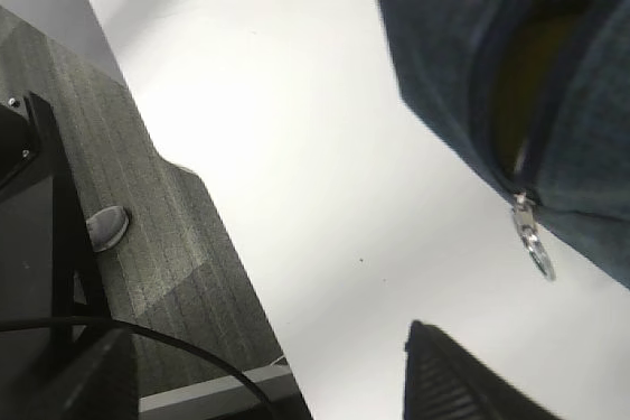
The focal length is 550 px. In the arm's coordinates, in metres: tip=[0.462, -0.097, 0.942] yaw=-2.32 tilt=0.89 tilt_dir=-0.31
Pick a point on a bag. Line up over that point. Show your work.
Bag: pixel (519, 83)
Where the gripper would land: (433, 410)
Error right in the picture ~ 0.061 m
Error up in the picture ~ 0.086 m
Picture right, in the arm's axes = (cos(yaw), sin(yaw)) = (cos(-2.32), sin(-2.32)) = (-0.681, -0.732)
Picture up, in the arm's axes = (-sin(yaw), cos(yaw)) = (0.732, -0.681)
Move = error right * picture right + error up * picture up = 0.061 * (-0.681, -0.732) + 0.086 * (0.732, -0.681) = (0.021, -0.103) m
Target = tip + move = (0.462, -0.097) + (0.021, -0.103) = (0.483, -0.200) m
Length of the move = sqrt(0.021**2 + (-0.103)**2) = 0.105 m
Lined up to begin with (within 0.02 m)? 0.105 >= 0.02, so no
